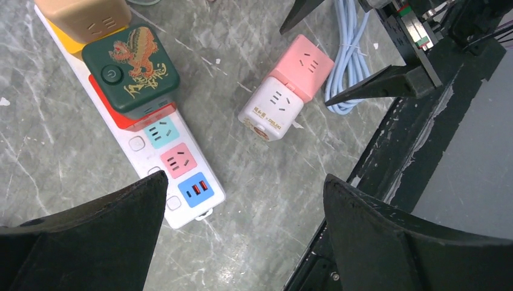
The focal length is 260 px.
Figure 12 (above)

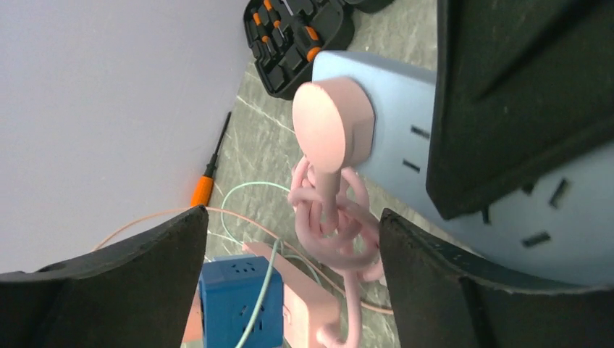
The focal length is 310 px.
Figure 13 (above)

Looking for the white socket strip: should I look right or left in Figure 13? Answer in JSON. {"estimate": "right"}
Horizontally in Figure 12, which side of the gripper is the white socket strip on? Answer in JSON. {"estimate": "left"}
